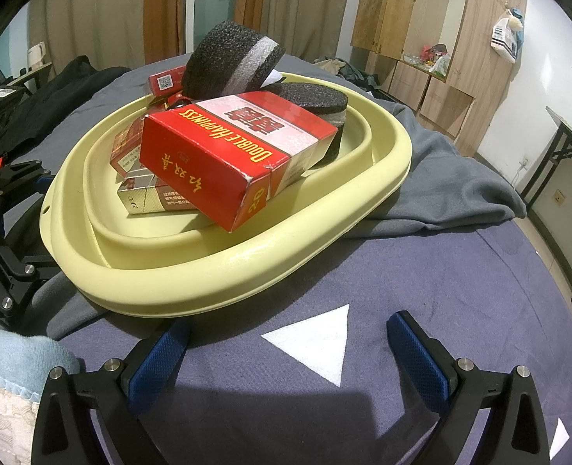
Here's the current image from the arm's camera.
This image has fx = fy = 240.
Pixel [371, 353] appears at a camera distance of 7.9 centimeters.
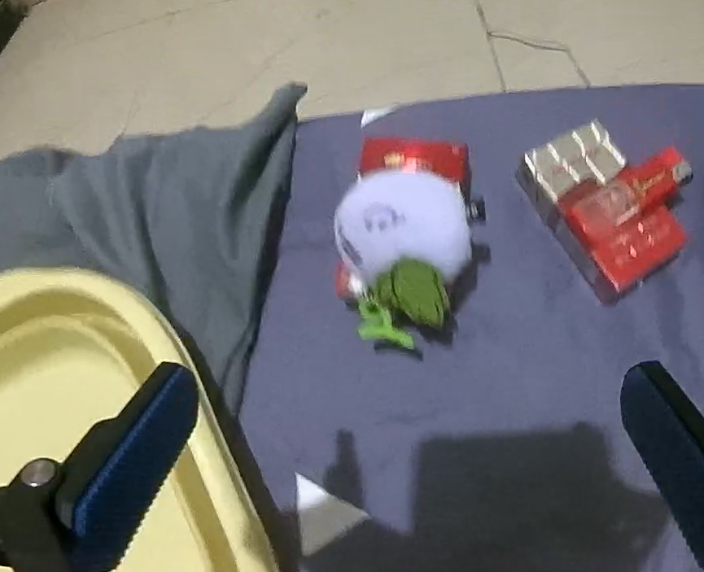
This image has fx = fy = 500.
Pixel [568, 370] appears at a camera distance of 22.5 centimeters.
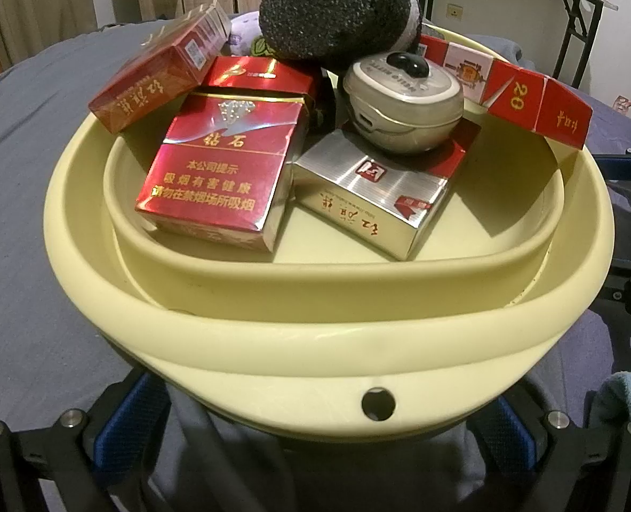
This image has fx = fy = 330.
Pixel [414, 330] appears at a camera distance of 6.2 centimeters.
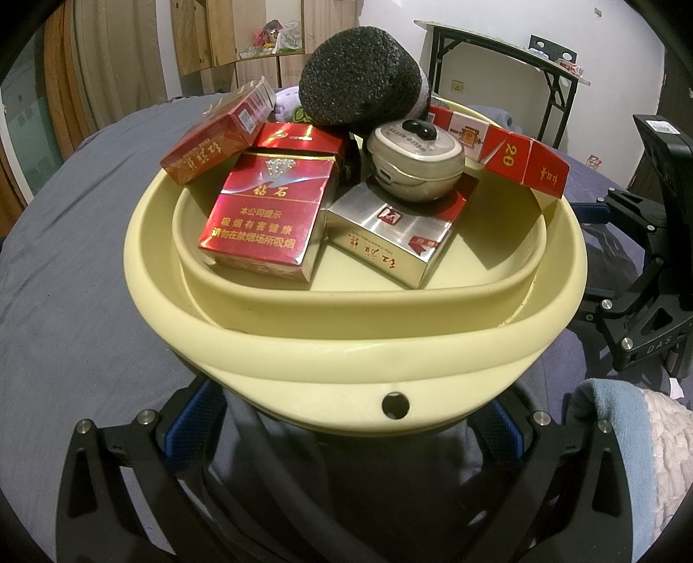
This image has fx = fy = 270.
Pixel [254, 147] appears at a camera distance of 12.5 centimeters.
